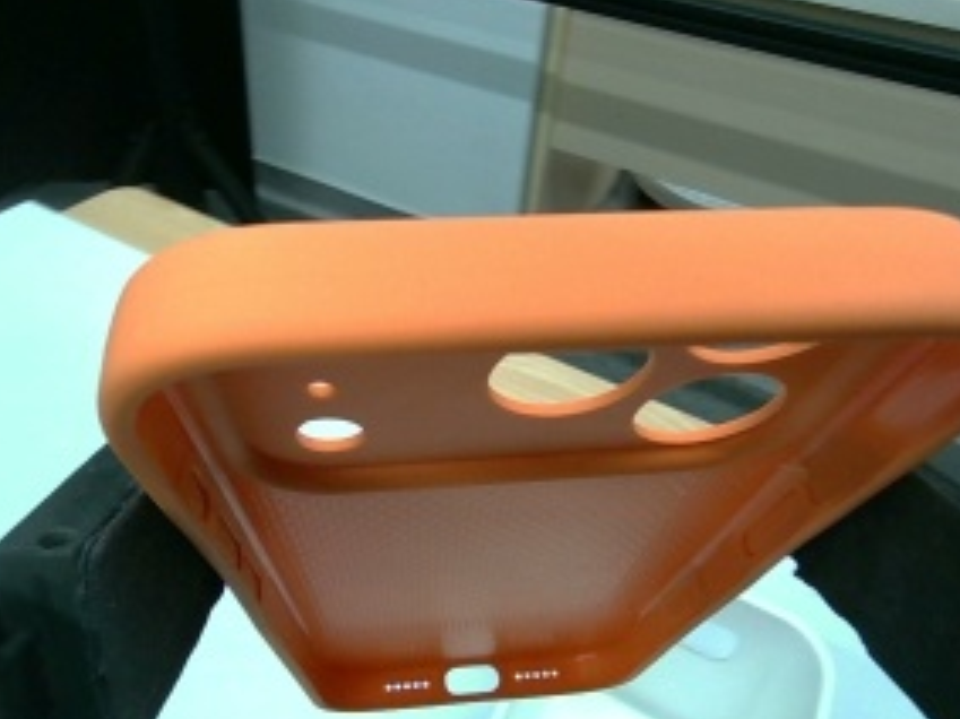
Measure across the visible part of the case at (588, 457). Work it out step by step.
Real size ≈ 7.0 cm
Edges: (132, 472), (942, 446)
Apparent size = √((942 − 132)² + (472 − 446)²) = 810 px
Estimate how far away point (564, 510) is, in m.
0.087
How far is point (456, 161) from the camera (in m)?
1.601
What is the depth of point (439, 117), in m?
1.559
